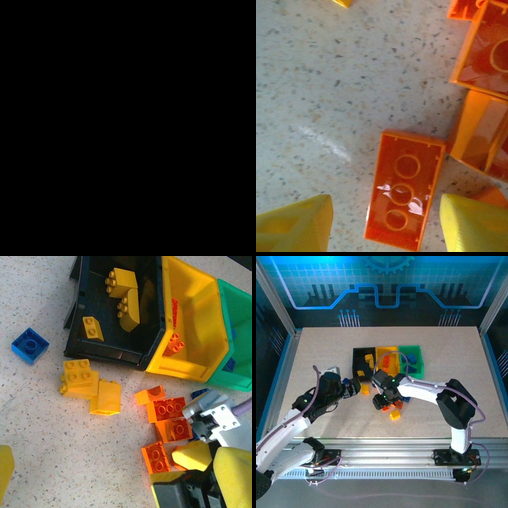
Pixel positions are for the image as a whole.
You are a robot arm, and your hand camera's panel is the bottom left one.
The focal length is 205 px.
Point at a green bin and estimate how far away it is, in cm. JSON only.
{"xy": [249, 324], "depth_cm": 40.2}
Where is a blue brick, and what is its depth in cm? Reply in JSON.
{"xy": [29, 345], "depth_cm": 25.5}
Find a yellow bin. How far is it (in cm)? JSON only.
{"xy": [194, 303], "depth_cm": 37.9}
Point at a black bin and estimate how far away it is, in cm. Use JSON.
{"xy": [100, 353], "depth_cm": 26.9}
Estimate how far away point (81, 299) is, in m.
0.225
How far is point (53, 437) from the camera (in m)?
0.250
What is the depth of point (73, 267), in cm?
29.9
